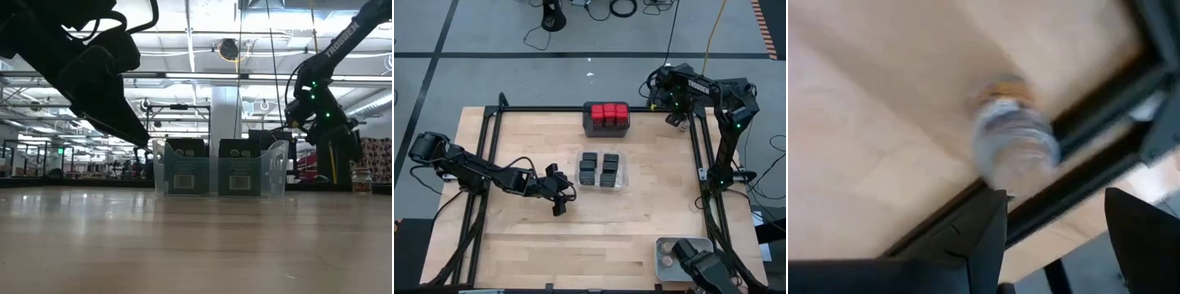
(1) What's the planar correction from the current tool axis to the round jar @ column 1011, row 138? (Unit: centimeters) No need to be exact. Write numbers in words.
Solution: left by two centimetres, up by one centimetre
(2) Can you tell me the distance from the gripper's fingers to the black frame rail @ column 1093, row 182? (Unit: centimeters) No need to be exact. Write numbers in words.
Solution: twelve centimetres
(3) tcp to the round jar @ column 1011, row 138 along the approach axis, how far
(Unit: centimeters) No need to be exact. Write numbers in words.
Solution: four centimetres
